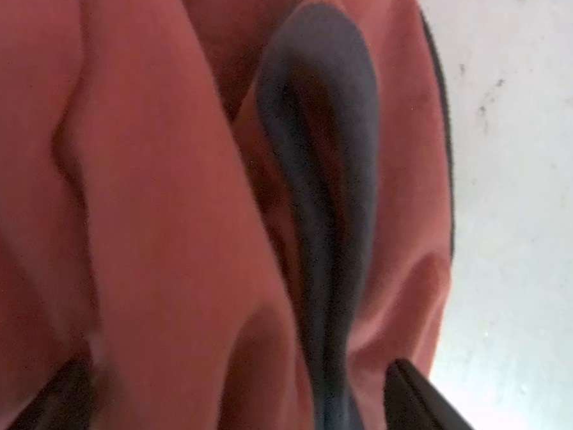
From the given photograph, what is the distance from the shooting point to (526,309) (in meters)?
0.15

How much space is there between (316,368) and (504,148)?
0.08 meters

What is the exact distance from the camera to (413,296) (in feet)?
0.39

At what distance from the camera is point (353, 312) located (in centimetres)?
9.8

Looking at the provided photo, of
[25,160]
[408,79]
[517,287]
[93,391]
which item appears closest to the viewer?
[25,160]

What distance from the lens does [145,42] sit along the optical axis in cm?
6.8

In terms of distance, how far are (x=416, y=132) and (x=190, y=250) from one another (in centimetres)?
6.5

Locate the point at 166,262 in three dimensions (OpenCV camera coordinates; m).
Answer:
(-0.019, 0.007, 0.067)

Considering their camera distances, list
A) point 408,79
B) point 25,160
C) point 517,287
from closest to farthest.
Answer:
point 25,160 → point 408,79 → point 517,287

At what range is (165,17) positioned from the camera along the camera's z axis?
0.07 metres

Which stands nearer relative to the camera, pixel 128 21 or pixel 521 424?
pixel 128 21

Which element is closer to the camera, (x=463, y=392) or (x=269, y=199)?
(x=269, y=199)

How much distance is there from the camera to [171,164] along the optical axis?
6.7 cm

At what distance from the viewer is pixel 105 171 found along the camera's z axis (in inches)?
2.59

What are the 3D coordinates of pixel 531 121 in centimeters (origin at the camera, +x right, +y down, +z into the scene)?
(7.0, -2.6, 13.1)

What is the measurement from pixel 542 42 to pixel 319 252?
0.295ft

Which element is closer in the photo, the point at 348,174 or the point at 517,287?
the point at 348,174

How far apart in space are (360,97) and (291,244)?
3.3 cm

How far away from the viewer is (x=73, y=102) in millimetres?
64

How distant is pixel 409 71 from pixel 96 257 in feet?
0.26

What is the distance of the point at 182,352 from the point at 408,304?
68 millimetres

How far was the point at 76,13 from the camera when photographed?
6.1 cm

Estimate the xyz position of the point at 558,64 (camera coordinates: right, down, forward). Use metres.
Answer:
(0.076, -0.041, 0.127)
